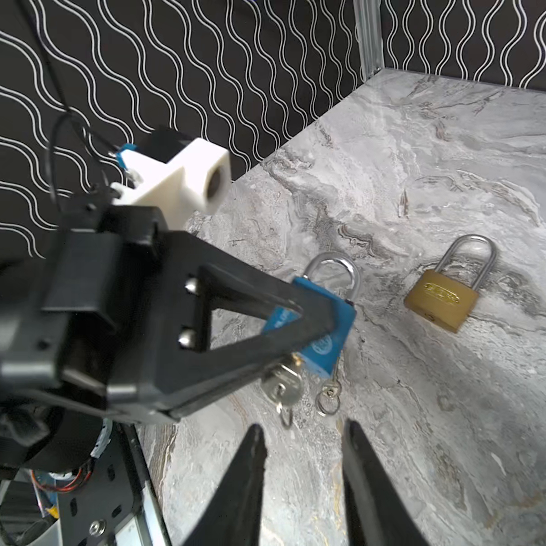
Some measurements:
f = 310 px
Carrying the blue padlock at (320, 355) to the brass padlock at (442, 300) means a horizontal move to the right in the frame.
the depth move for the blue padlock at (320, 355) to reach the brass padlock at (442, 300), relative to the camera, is farther
